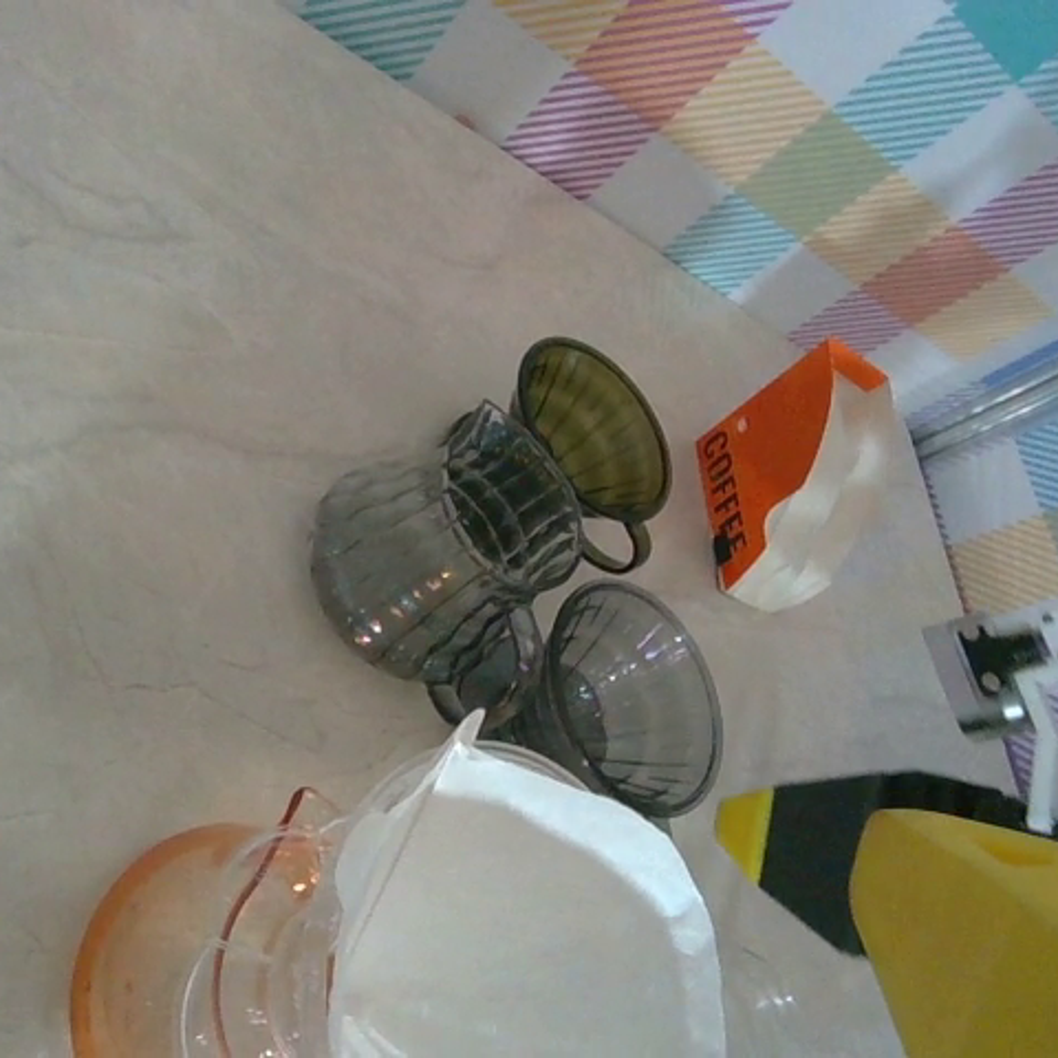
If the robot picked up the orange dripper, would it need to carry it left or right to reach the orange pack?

right

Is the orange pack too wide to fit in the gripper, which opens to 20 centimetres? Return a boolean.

false

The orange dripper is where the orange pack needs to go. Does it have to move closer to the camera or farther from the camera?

closer

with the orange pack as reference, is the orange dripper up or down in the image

down

